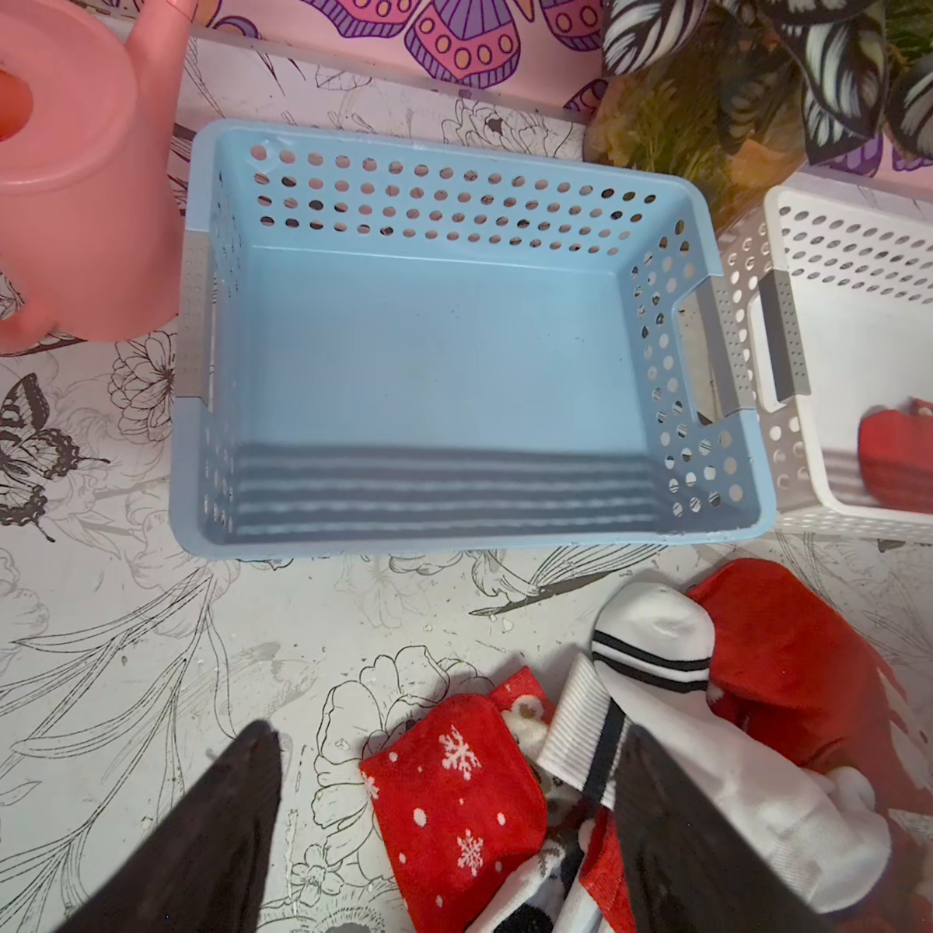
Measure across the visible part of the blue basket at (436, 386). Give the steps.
Real size ≈ 29.4 cm
Edge pixels: (179, 338), (741, 350)
Apparent size = √((741 - 179)² + (350 - 338)²) = 562 px
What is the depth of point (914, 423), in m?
0.409
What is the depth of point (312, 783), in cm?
26.8
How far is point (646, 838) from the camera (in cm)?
8.1
